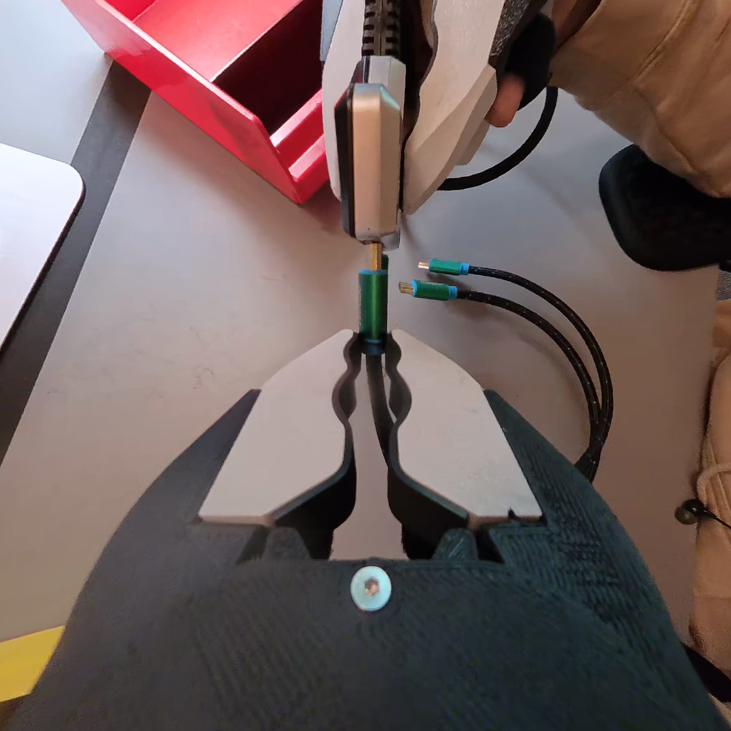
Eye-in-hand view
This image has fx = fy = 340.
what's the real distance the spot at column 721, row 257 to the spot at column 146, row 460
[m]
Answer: 0.525 m
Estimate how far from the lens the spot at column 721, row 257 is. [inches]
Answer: 11.4 in
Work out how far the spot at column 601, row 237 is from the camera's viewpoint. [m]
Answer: 0.305 m
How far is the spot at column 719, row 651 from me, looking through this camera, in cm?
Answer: 25.9 cm
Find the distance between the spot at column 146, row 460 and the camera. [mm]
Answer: 282 mm
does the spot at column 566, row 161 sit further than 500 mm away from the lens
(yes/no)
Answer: no
